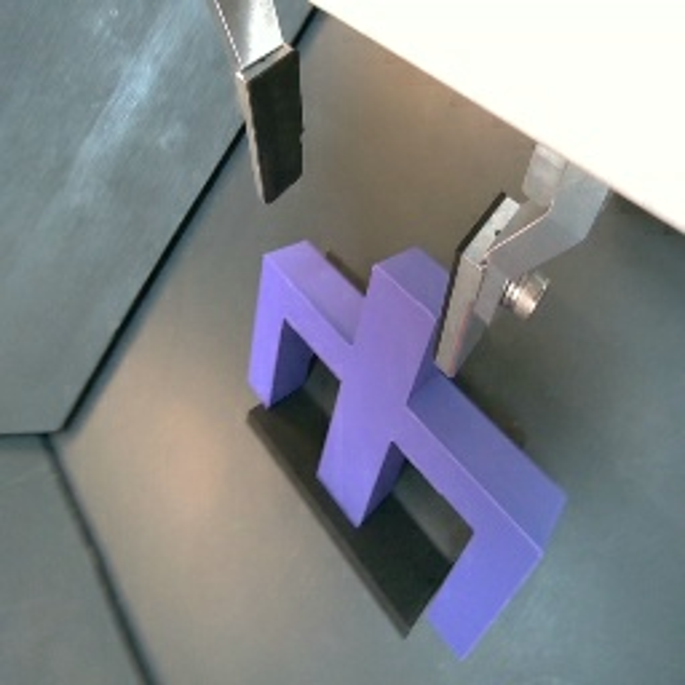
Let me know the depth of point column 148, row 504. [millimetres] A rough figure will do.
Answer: Approx. 298 millimeters.
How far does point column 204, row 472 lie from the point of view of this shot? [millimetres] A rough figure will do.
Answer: Approx. 286 millimeters.
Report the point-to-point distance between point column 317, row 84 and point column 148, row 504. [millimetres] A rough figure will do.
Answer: Approx. 264 millimeters.
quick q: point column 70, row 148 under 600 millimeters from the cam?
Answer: Yes.
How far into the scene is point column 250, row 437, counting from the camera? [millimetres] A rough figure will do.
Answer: Approx. 278 millimeters.
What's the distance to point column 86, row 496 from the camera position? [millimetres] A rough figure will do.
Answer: Approx. 320 millimeters.
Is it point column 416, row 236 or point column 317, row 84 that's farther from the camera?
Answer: Point column 317, row 84.
